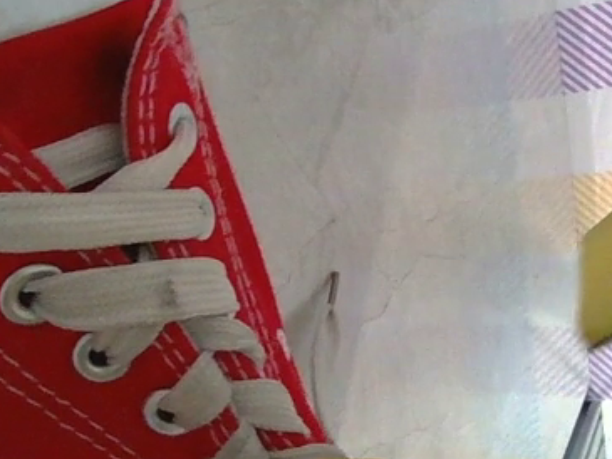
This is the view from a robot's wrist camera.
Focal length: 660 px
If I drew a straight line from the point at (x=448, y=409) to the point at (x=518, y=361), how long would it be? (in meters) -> 0.142 m
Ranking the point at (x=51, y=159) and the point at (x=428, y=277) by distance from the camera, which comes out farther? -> the point at (x=428, y=277)
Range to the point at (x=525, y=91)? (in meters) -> 0.509 m
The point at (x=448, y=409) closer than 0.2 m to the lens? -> no
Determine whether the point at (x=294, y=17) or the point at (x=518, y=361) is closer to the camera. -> the point at (x=294, y=17)
